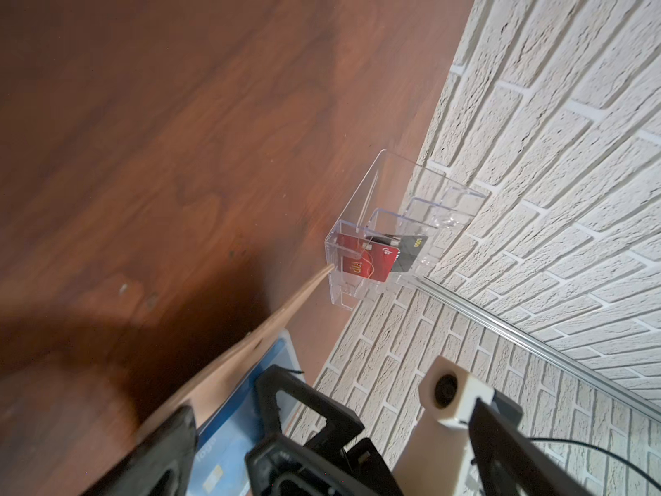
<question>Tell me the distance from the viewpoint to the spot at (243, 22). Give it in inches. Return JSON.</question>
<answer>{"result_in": 3.0}</answer>
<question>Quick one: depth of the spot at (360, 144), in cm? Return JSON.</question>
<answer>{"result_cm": 19.9}</answer>
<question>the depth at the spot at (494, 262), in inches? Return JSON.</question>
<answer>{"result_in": 27.1}</answer>
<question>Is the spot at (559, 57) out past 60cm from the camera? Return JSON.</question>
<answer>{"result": false}</answer>
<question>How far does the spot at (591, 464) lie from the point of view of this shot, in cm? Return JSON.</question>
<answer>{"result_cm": 71.1}</answer>
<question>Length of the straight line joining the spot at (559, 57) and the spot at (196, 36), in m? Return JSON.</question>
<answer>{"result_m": 0.466}</answer>
